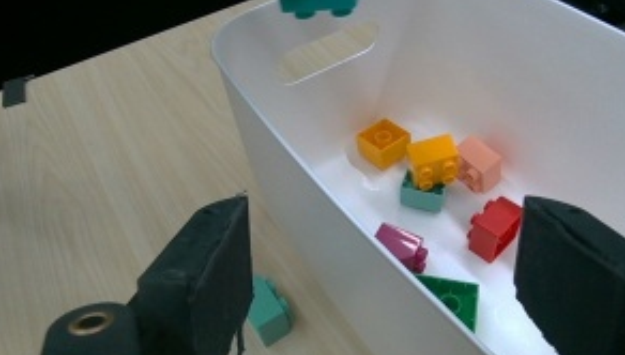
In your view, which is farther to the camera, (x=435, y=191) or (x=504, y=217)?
(x=435, y=191)

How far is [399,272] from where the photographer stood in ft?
0.516

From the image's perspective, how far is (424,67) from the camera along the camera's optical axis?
0.361 metres

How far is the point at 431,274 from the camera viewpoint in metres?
0.310

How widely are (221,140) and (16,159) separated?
185 millimetres

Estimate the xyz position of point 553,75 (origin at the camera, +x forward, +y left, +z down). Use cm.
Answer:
(27.9, -14.9, -6.3)

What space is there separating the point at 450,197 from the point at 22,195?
1.155ft

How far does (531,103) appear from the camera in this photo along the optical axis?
30.2 centimetres

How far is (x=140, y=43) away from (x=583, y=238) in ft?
1.811

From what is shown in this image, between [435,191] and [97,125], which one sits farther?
[97,125]

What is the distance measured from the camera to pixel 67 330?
68mm

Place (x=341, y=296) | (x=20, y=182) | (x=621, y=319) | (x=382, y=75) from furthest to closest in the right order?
(x=20, y=182) → (x=382, y=75) → (x=341, y=296) → (x=621, y=319)

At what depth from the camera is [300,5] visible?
0.192 meters

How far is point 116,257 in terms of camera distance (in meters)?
0.351

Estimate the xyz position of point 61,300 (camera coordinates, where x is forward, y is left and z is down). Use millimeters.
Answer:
(331, 175, 87)

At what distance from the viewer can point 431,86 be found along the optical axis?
368 millimetres

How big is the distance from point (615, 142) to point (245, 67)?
22.5 cm

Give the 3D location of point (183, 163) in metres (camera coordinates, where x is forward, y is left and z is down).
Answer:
(0.411, 0.111, -0.011)

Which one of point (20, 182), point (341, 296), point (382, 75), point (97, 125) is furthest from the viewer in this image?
point (97, 125)

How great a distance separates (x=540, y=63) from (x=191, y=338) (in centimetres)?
28.2

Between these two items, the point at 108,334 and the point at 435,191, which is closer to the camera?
the point at 108,334

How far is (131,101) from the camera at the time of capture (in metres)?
0.475

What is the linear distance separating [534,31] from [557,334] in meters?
0.248
